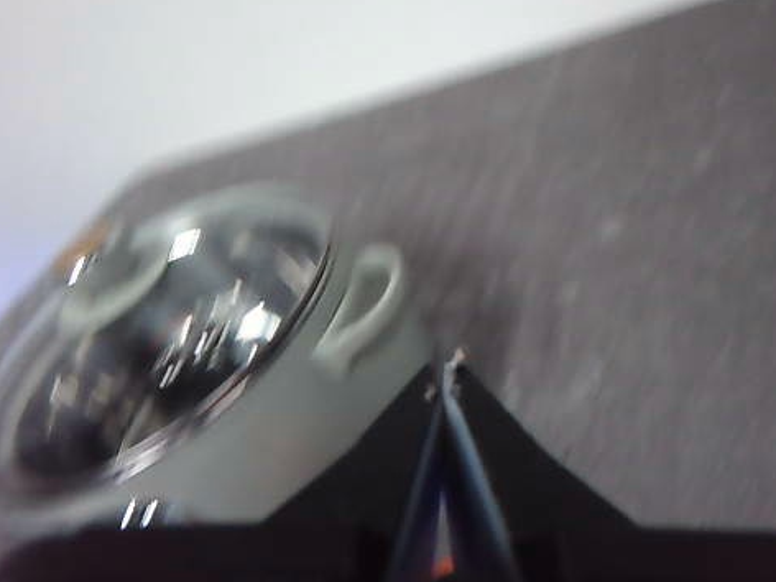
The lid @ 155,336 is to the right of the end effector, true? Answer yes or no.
No

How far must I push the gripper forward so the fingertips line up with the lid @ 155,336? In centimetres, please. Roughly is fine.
35 centimetres

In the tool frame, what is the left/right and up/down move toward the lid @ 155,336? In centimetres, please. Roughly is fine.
Left: 20 centimetres and down: 18 centimetres

